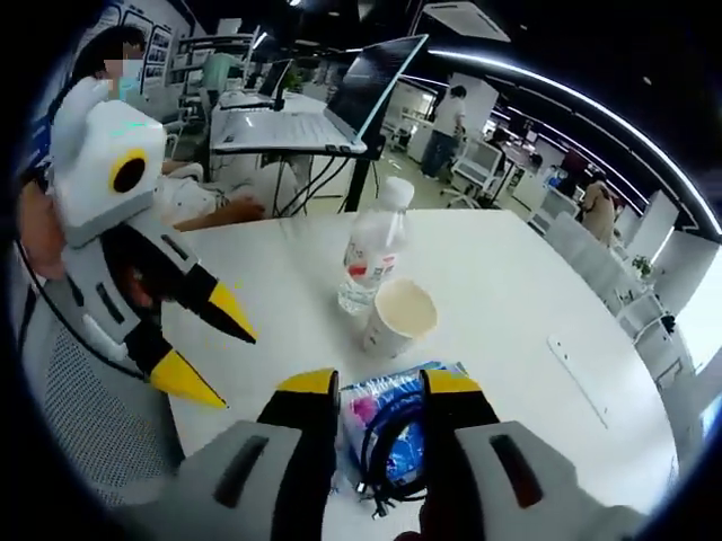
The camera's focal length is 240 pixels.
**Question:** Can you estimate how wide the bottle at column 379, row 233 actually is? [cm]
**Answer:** 5.3

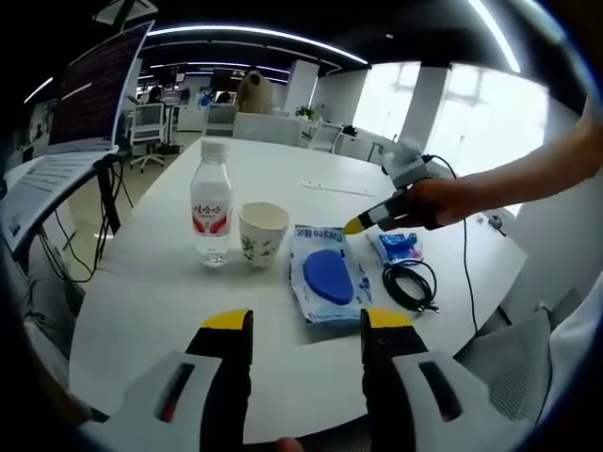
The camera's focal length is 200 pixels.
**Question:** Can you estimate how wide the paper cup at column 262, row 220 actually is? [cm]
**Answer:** 6.0

